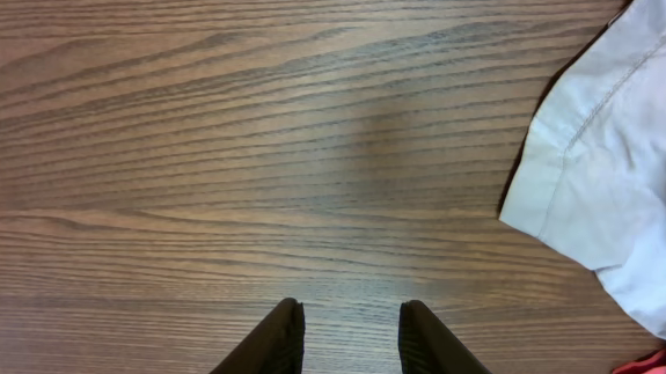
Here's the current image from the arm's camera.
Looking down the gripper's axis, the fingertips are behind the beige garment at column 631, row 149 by 13 centimetres.
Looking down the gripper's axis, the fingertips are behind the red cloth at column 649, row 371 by 11 centimetres.
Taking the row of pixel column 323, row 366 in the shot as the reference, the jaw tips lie above it.
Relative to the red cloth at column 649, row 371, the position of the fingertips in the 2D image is higher.
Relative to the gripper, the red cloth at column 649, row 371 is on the right.
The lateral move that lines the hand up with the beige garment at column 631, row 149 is 16 centimetres to the right.
